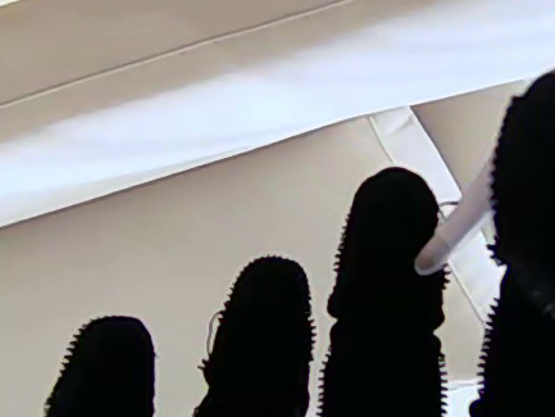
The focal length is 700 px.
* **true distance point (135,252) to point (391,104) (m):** 0.210
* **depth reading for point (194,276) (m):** 0.496
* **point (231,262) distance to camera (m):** 0.500
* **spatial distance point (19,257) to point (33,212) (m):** 0.031
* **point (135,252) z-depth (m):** 0.493
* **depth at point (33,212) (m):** 0.485
